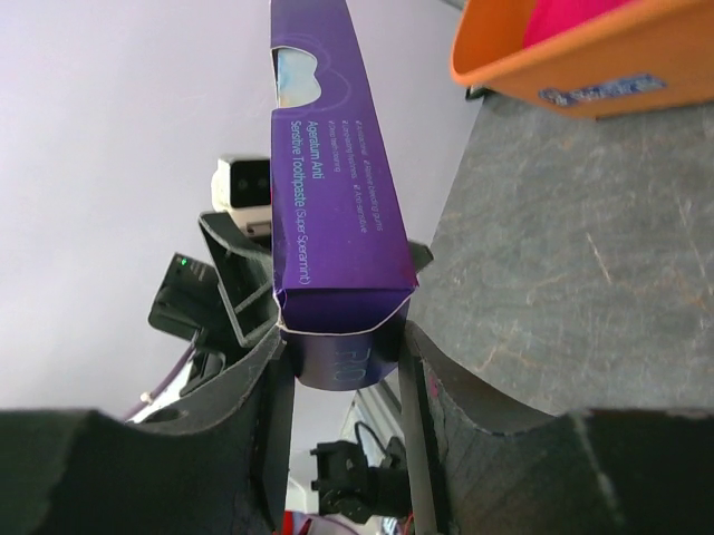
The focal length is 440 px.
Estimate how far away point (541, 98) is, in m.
0.439
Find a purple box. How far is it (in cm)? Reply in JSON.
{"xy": [343, 266], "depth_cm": 11.2}
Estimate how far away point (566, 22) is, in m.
0.400
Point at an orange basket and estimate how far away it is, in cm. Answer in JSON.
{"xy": [643, 56], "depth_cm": 30.2}
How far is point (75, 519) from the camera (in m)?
0.034
